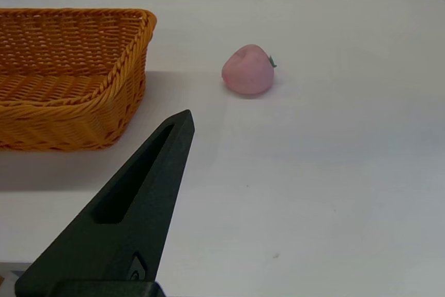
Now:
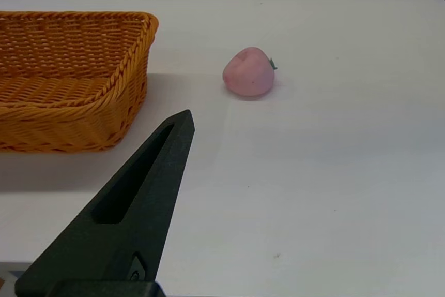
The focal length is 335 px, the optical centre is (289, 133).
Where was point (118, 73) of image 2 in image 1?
[115, 71]
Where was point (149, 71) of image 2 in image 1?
[147, 68]
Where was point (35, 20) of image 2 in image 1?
[32, 17]
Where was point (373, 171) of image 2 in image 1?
[373, 170]
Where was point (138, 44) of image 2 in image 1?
[136, 41]
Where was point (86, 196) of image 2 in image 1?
[85, 195]
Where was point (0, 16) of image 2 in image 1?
out of view
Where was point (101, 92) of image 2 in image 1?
[98, 90]
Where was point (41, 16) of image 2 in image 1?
[37, 13]
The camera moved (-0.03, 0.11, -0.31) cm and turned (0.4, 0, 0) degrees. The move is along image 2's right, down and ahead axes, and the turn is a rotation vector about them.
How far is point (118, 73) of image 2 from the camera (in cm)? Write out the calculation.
Same point in image 1: (115, 71)
Lens distortion: small
Corrected for the turn = (115, 71) rotated by (-0.4, 0, 0) degrees = (115, 73)
Shift in x = 115 - 118 = -3 px, too small to triangulate
Estimated depth ≈ 33.6 cm
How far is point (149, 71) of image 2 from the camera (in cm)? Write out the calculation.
Same point in image 1: (147, 68)
Lens distortion: small
Corrected for the turn = (147, 68) rotated by (-0.4, 0, 0) degrees = (147, 70)
Shift in x = 147 - 149 = -2 px, too small to triangulate
Estimated depth ≈ 46.5 cm
